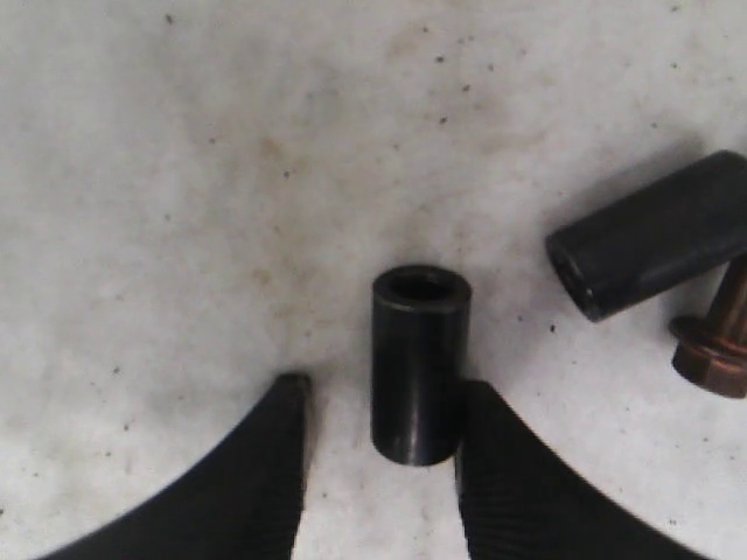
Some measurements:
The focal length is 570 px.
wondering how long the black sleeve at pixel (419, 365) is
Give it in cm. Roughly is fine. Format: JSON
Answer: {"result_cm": 4}
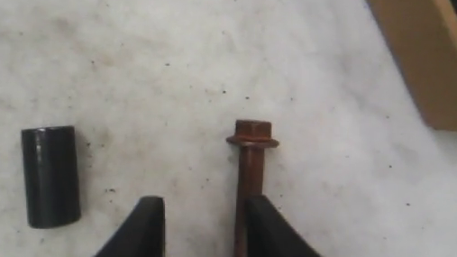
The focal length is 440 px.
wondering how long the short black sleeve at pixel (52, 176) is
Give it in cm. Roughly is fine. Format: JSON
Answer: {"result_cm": 3}
